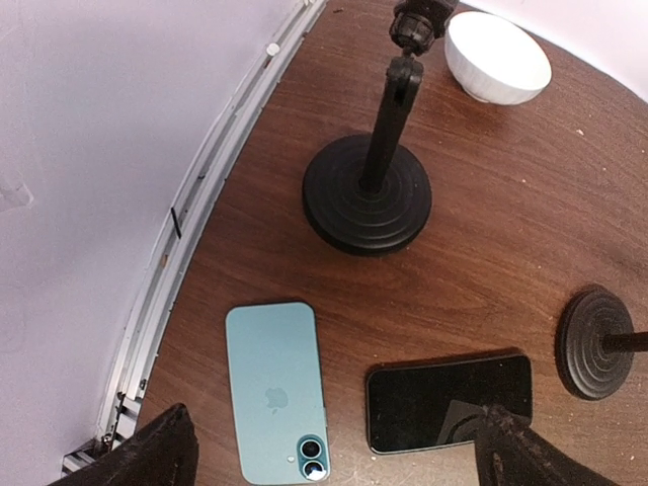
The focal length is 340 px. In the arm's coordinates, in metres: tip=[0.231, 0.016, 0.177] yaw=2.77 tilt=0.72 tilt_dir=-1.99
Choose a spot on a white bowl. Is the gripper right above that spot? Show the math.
White bowl: pixel (500, 66)
Where the gripper would land: (327, 383)
Offset right in the image ≈ 0.181 m
Offset up in the image ≈ 0.306 m
Image right, in the arm's axes = (cos(yaw), sin(yaw)) = (cos(2.77), sin(2.77)) = (-0.932, 0.363)
Image up, in the arm's axes = (-sin(yaw), cos(yaw)) = (-0.363, -0.932)
Move = offset right × image right + offset up × image up = 0.181 × (-0.932, 0.363) + 0.306 × (-0.363, -0.932) = (-0.280, -0.219) m
Goal = tip + move = (0.231, 0.016) + (-0.280, -0.219) = (-0.049, -0.203) m
Distance to move = √((-0.280)² + (-0.219)²) = 0.355 m
Lined up (within 0.02 m)? 0.355 ≥ 0.02, so no
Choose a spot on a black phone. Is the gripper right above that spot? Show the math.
Black phone: pixel (426, 405)
Where the gripper would land: (327, 383)
Offset right in the image ≈ 0.079 m
Offset up in the image ≈ -0.020 m
Image right, in the arm's axes = (cos(yaw), sin(yaw)) = (cos(2.77), sin(2.77)) = (-0.932, 0.363)
Image up, in the arm's axes = (-sin(yaw), cos(yaw)) = (-0.363, -0.932)
Move = offset right × image right + offset up × image up = 0.079 × (-0.932, 0.363) + (-0.020) × (-0.363, -0.932) = (-0.066, 0.047) m
Goal = tip + move = (0.231, 0.016) + (-0.066, 0.047) = (0.165, 0.063) m
Distance to move = √((-0.066)² + 0.047²) = 0.081 m
Lined up (within 0.02 m)? 0.081 ≥ 0.02, so no
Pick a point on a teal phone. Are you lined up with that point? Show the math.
Teal phone: pixel (273, 356)
Where the gripper would land: (327, 383)
Offset right in the image ≈ -0.041 m
Offset up in the image ≈ 0.020 m
Image right, in the arm's axes = (cos(yaw), sin(yaw)) = (cos(2.77), sin(2.77)) = (-0.932, 0.363)
Image up, in the arm's axes = (-sin(yaw), cos(yaw)) = (-0.363, -0.932)
Move = offset right × image right + offset up × image up = -0.041 × (-0.932, 0.363) + 0.020 × (-0.363, -0.932) = (0.031, -0.034) m
Goal = tip + move = (0.231, 0.016) + (0.031, -0.034) = (0.262, -0.018) m
Distance to move = √(0.031² + (-0.034)²) = 0.046 m
Lined up (within 0.02 m)? 0.046 ≥ 0.02, so no
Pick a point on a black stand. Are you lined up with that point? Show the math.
Black stand: pixel (597, 339)
Where the gripper would land: (327, 383)
Offset right in the image ≈ 0.255 m
Offset up in the image ≈ 0.020 m
Image right, in the arm's axes = (cos(yaw), sin(yaw)) = (cos(2.77), sin(2.77)) = (-0.932, 0.363)
Image up, in the arm's axes = (-sin(yaw), cos(yaw)) = (-0.363, -0.932)
Move = offset right × image right + offset up × image up = 0.255 × (-0.932, 0.363) + 0.020 × (-0.363, -0.932) = (-0.245, 0.074) m
Goal = tip + move = (0.231, 0.016) + (-0.245, 0.074) = (-0.014, 0.090) m
Distance to move = √((-0.245)² + 0.074²) = 0.256 m
Lined up (within 0.02 m)? 0.256 ≥ 0.02, so no
